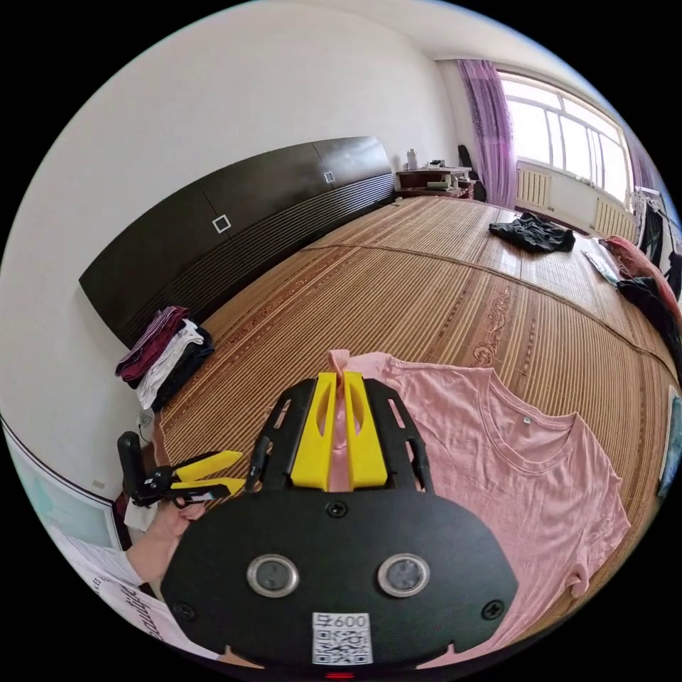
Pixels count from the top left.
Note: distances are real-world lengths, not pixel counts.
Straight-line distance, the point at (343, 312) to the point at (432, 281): 27.6 centimeters.
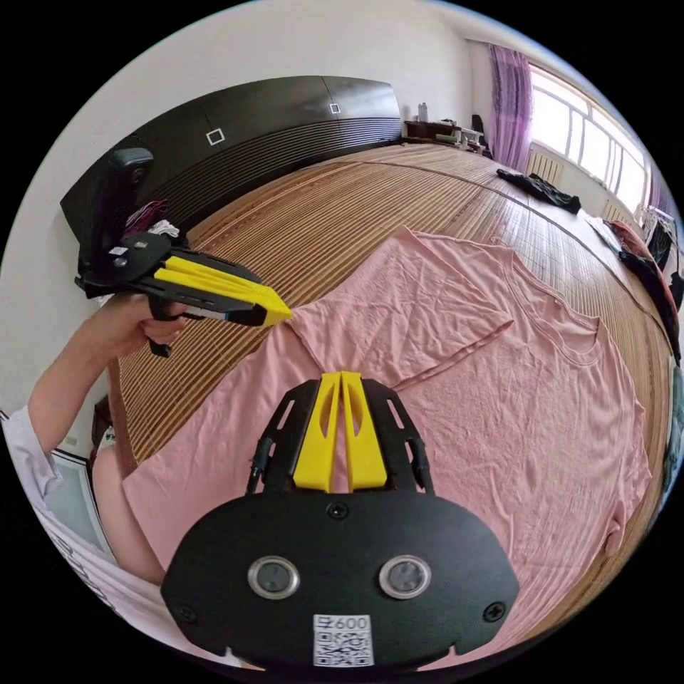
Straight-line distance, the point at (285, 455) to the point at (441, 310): 23.0 centimeters.
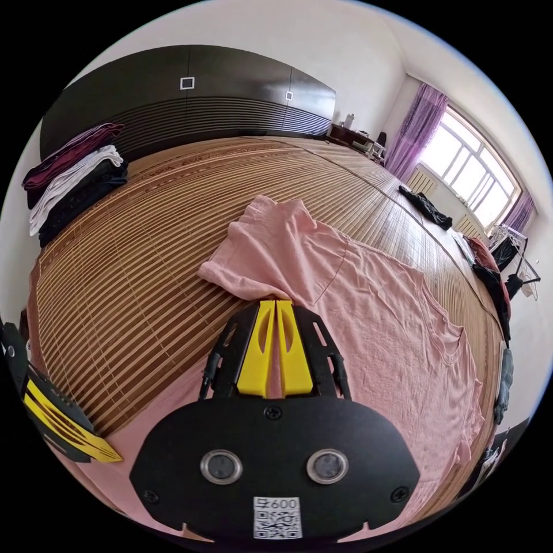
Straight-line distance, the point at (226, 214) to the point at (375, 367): 33.0 centimeters.
